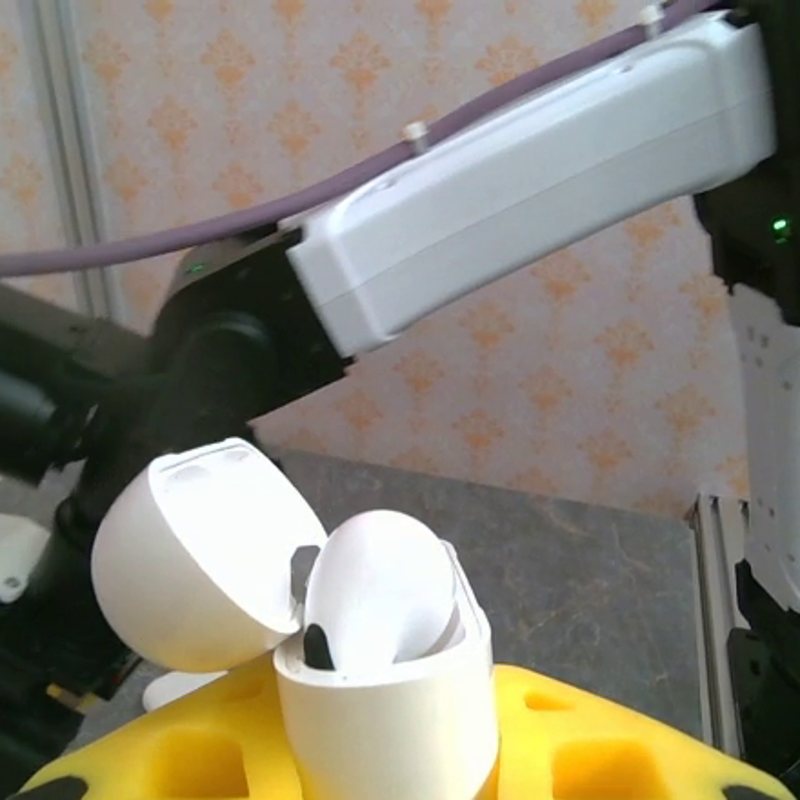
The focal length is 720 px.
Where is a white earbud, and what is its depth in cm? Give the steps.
Position in the image: (379, 599)
Edge pixels: (306, 591), (453, 591)
Span in pixels = 453 − 306 = 147 px
Real span ≈ 1.4 cm
Distance = focal length × real span ÷ span in pixels = 720 × 1.4 ÷ 147 = 6.9 cm
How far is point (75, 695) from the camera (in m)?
0.292
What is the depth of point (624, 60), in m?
0.248
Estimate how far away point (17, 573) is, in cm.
31.5
